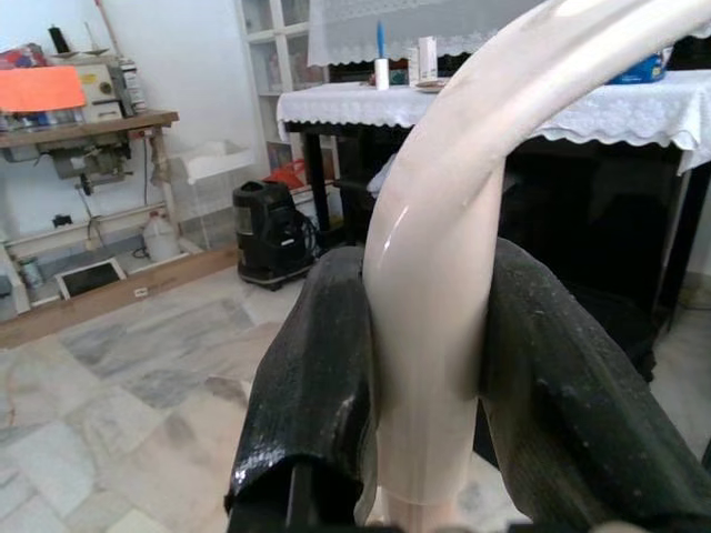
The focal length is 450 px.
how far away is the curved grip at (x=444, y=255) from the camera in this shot ~6.5 centimeters
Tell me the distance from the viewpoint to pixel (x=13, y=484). ~107.2 centimeters
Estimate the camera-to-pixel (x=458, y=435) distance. ~8.9 centimeters
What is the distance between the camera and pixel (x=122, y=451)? ~113.1 centimeters
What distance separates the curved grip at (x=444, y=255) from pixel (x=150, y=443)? ~130.3 centimeters
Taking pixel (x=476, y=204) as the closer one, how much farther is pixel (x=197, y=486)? ~95.4 centimeters
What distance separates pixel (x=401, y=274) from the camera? ~6.7 centimeters
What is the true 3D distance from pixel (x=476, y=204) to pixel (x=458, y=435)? ~5.0 centimeters
